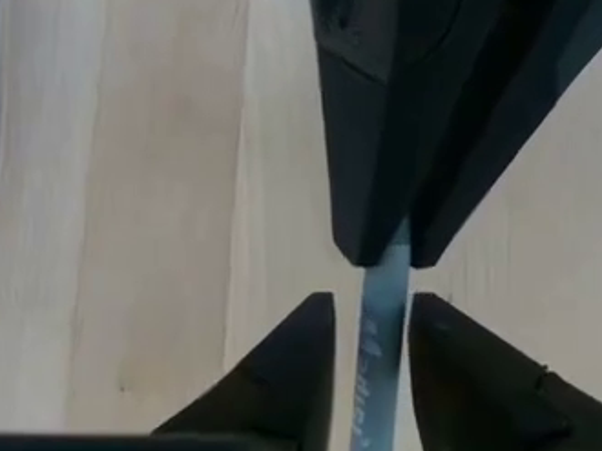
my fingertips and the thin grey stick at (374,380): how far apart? 1.1cm
